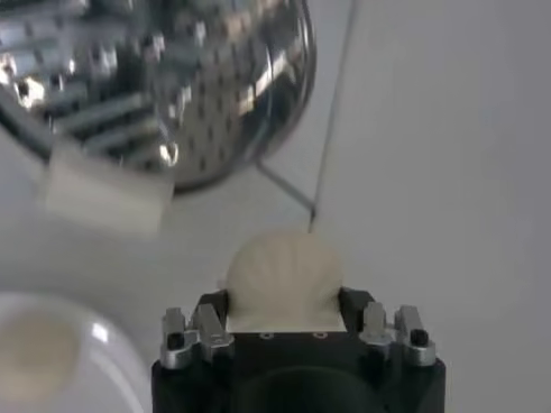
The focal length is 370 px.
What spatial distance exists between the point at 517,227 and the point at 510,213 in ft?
0.088

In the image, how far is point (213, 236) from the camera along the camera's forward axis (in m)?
0.501

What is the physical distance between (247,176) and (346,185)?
0.490 feet

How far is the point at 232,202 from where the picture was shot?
52.5cm

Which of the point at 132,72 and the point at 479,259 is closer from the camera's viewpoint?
the point at 132,72

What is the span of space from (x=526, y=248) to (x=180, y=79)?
599mm

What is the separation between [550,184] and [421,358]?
25.61 inches

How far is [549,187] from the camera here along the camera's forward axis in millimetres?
638

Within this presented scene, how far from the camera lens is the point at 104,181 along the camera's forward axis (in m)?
0.311

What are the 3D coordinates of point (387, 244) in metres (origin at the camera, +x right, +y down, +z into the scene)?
(0.152, 0.051, 0.505)

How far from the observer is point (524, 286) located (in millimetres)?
596

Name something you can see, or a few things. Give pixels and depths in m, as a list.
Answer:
- steamer (141, 77): 0.345 m

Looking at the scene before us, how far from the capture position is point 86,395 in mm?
388

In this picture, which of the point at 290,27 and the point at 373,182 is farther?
the point at 373,182

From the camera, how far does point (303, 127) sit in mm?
618

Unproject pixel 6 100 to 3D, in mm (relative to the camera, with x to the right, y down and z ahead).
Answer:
(-210, -83, 282)

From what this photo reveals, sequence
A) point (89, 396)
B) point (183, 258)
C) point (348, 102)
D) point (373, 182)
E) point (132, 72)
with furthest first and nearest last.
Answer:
point (348, 102) → point (373, 182) → point (183, 258) → point (89, 396) → point (132, 72)

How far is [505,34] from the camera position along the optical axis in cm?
63.7
